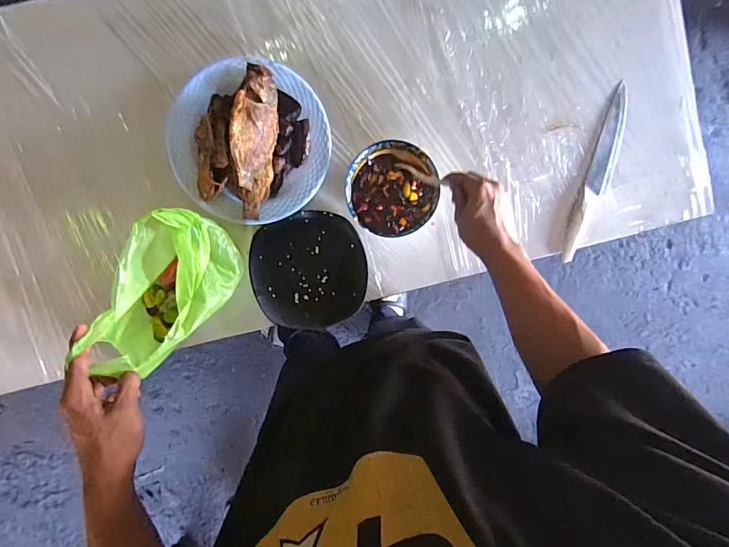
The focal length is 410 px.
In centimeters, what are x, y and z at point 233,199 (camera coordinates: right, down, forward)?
(-20.7, -11.7, 66.9)

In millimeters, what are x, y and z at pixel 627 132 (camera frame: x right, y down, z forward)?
(448, -238, 710)

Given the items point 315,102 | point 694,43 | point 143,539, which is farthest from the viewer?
point 694,43

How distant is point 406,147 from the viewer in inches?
26.14

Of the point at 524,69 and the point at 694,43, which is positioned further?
the point at 694,43

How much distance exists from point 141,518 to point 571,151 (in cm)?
78.9

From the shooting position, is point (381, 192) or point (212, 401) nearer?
point (381, 192)

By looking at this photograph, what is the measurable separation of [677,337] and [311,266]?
1.414 meters

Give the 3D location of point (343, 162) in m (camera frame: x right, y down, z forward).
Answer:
(-0.034, -0.180, 0.690)

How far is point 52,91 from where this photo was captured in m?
0.699

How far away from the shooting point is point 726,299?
4.722 feet

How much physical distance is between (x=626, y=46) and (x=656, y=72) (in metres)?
0.069

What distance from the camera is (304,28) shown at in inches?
26.93

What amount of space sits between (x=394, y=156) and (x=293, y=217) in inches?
7.57

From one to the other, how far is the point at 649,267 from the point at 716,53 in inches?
28.74

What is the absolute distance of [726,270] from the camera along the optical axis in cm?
143.0

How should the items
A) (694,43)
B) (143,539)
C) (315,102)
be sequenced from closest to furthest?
(143,539), (315,102), (694,43)

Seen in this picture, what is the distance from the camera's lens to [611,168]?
28.13 inches

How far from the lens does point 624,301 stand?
1428mm

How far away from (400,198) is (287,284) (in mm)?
238

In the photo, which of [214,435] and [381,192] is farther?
[214,435]

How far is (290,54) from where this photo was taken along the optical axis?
27.03 inches

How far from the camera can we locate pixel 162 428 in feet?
4.580
